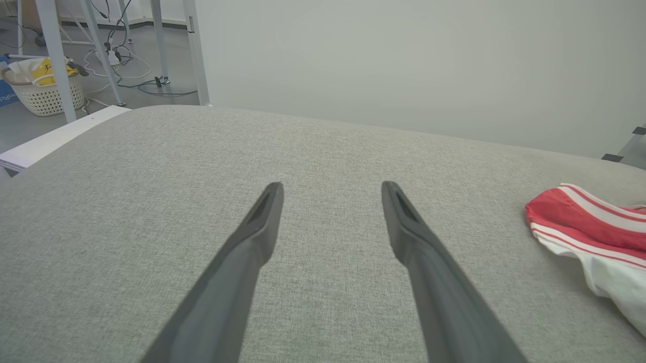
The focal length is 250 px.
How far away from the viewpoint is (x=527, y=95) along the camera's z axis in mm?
585

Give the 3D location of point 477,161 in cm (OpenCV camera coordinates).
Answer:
(22.7, -1.8, 35.5)

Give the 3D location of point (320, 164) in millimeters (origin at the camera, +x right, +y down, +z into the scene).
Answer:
(-2, -11, 298)

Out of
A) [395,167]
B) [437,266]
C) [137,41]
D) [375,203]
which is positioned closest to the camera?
[437,266]

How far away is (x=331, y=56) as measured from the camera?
0.575m

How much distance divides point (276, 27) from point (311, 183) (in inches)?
17.73

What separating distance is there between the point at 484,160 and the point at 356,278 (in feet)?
0.960

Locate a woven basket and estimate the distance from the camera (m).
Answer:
(48, 93), 0.949 m

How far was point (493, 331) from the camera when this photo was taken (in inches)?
2.02

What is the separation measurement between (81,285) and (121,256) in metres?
0.029

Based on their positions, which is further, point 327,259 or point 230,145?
point 230,145

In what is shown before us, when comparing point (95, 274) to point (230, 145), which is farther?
point (230, 145)

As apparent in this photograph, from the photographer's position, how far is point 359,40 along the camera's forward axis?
21.56 inches

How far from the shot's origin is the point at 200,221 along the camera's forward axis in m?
0.215

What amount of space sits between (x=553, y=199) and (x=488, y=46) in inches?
16.89

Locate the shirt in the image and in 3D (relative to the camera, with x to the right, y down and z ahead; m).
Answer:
(580, 222), at (0.265, 0.051, 0.240)

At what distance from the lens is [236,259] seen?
6.8 cm

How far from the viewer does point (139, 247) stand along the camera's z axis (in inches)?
7.49

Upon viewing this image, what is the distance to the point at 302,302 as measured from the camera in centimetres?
17.2
